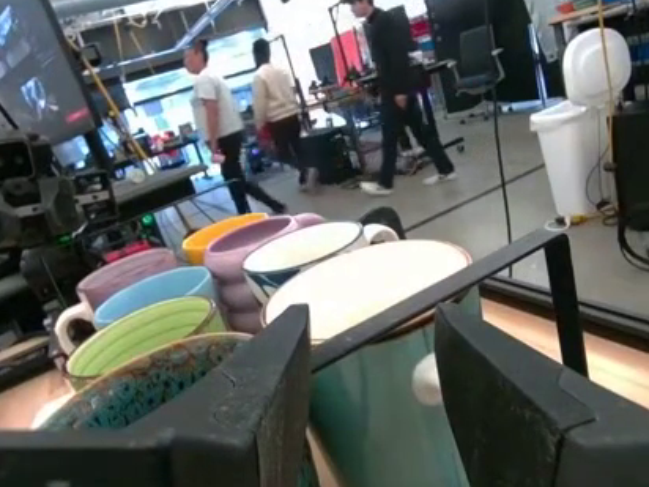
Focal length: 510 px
what's the side-to-side gap from the fingers to the blue mug at (196, 279)
a. 117 mm right
b. 117 mm left
-> b
The distance from the gripper fingertips to the green mug at (174, 319) is what?
a. 512 mm
b. 1065 mm
c. 118 mm
d. 246 mm
-> d
how far in front of the tool tip is the blue mug at (196, 279), along the approach
a. 189 mm
b. 392 mm
c. 272 mm
-> c
